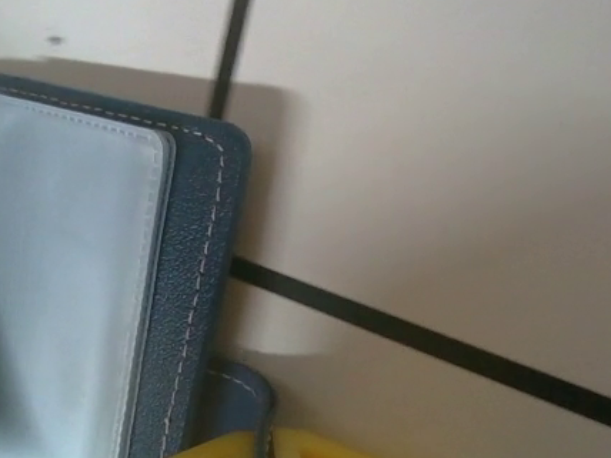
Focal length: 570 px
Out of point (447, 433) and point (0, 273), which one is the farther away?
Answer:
Point (0, 273), it's more distant.
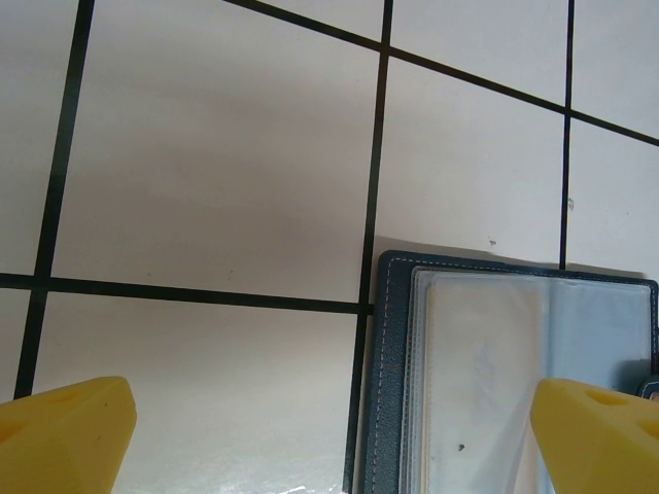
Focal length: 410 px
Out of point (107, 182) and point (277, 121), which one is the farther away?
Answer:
Point (277, 121), it's more distant.
